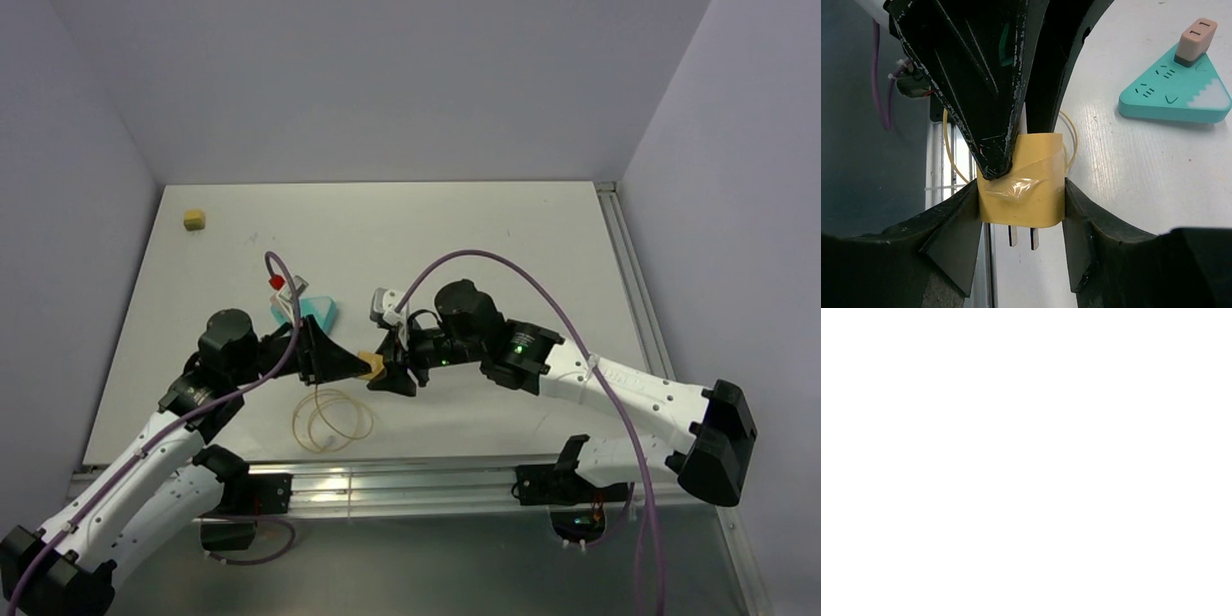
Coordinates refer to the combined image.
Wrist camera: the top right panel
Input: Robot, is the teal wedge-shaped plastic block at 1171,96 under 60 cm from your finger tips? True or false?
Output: True
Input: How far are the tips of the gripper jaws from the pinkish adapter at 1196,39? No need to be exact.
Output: About 31 cm
